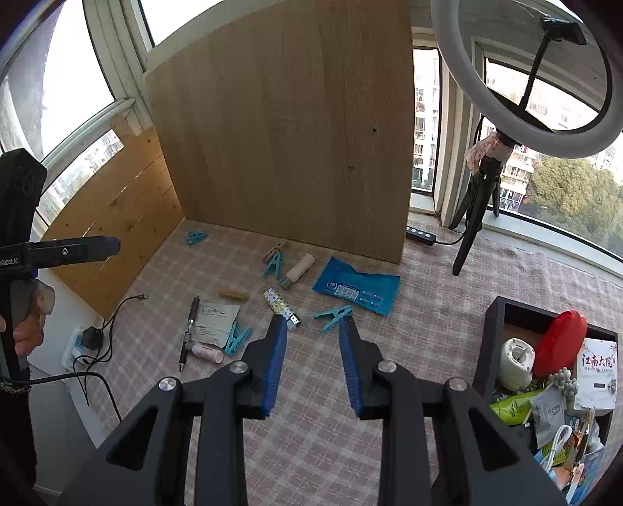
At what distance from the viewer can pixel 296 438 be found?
0.241 m

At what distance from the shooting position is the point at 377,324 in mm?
319

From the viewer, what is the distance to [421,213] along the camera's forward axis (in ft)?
1.391

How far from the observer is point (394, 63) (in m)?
0.189

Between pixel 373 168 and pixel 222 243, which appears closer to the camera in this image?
pixel 373 168

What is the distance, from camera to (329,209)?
366mm

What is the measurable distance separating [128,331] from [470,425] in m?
0.572

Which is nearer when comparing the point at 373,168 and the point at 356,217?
the point at 373,168

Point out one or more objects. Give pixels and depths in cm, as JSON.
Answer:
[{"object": "upright wooden board", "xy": [280, 129], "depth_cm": 31.0}, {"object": "checked pink tablecloth", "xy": [447, 311], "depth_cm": 30.3}]

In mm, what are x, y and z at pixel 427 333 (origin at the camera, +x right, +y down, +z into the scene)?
(158, 102, 293)

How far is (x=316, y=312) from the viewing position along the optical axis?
350mm

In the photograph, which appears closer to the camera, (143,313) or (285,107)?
(285,107)

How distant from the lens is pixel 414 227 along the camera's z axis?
0.412 metres

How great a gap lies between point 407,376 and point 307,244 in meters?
0.373

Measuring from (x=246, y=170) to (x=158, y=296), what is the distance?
32.0cm

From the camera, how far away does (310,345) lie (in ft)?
1.049

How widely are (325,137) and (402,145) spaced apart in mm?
103

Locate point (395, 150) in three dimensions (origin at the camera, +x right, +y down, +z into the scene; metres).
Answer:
(0.102, -0.134, 0.261)
